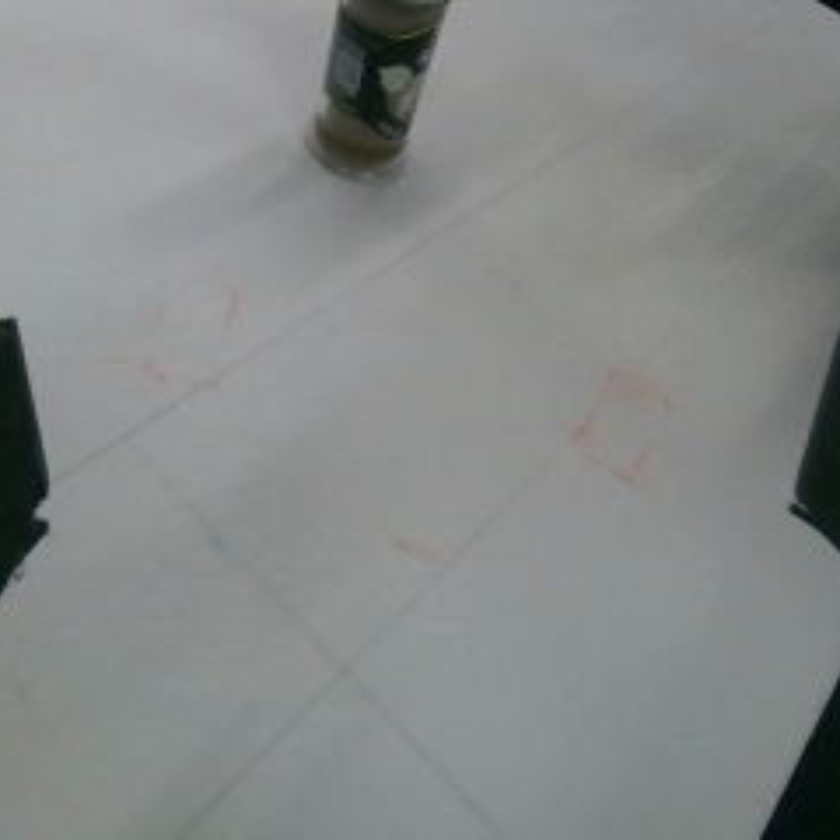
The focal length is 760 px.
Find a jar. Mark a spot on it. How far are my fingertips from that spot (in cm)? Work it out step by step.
Where the fingertips would meet: at (408, 387), depth ≈ 10.8 cm
Jar: at (362, 99), depth ≈ 27.7 cm
Forward = object depth - fingertip depth = 27.7 - 10.8 = 16.9 cm
Right of the fingertips ≈ -0.9 cm
Down from the fingertips ≈ -11.3 cm
Straight-line distance = √(forward² + right² + down²) = √(16.9² + (-0.9)² + (-11.3)²) = 20.3 cm
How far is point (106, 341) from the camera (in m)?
0.239
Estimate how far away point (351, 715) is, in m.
0.195
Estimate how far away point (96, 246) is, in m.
0.258
